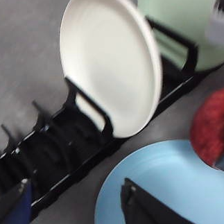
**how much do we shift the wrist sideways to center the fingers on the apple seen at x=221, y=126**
It's 13.7 cm right.

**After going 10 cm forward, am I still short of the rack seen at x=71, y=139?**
yes

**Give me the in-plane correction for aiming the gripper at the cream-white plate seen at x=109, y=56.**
You'd go 4.6 cm right and 0.9 cm up.

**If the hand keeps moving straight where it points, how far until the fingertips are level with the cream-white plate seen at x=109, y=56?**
I'd say 32.7 cm.

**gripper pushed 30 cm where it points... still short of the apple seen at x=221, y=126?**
no

